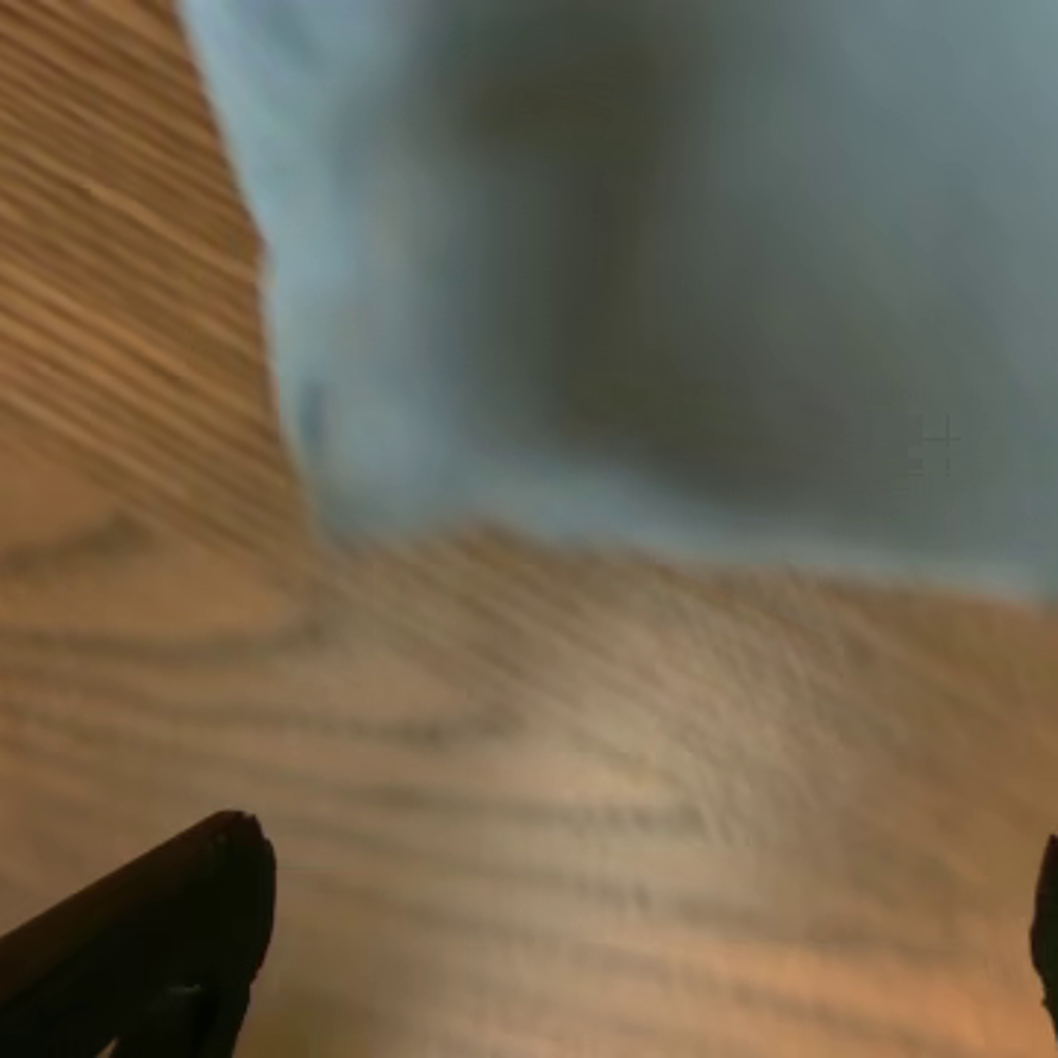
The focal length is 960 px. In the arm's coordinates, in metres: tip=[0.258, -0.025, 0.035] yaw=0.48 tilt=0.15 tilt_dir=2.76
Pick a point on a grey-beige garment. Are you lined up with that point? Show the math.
Grey-beige garment: pixel (1038, 298)
Going straight down, the gripper lands at: (685, 663)
Error right in the picture: about 0.042 m
Error up in the picture: about 0.053 m
Picture right, in the arm's axes = (cos(yaw), sin(yaw)) = (cos(0.48), sin(0.48)) = (0.887, 0.462)
Picture up, in the arm's axes = (-sin(yaw), cos(yaw)) = (-0.462, 0.887)
Move = error right * picture right + error up * picture up = 0.042 * (0.887, 0.462) + 0.053 * (-0.462, 0.887) = (0.013, 0.066) m
New position = tip + move = (0.258, -0.025) + (0.013, 0.066) = (0.271, 0.041) m
Length of the move = sqrt(0.013^2 + 0.066^2) = 0.067 m
Lined up (within 0.02 m)? 0.067 >= 0.02, so no
